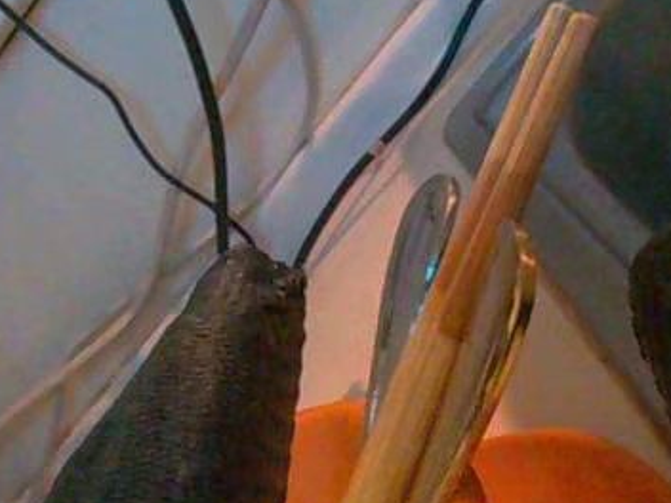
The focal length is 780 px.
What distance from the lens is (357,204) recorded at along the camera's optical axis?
43.4 centimetres

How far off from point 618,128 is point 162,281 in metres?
0.284

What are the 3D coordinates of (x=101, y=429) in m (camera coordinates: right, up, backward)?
(-0.021, -0.016, -0.072)

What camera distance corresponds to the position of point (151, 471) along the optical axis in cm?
6.6

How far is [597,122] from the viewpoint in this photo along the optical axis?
12.20 inches

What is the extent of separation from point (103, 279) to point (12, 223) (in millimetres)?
59

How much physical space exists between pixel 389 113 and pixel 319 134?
0.144 feet

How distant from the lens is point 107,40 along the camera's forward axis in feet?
1.353

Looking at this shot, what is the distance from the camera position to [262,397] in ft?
0.260

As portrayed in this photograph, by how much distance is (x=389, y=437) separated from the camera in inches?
4.67

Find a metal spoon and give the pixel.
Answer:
[414,263]

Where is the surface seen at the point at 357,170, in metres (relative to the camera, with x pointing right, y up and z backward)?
(0.013, 0.045, -0.428)

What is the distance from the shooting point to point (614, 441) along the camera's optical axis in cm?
18.1

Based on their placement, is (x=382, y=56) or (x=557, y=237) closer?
(x=557, y=237)

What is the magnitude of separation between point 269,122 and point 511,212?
353mm

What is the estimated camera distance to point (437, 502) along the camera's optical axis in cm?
11.7

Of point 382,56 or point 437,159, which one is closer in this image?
point 437,159

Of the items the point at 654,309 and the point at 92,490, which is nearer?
the point at 92,490
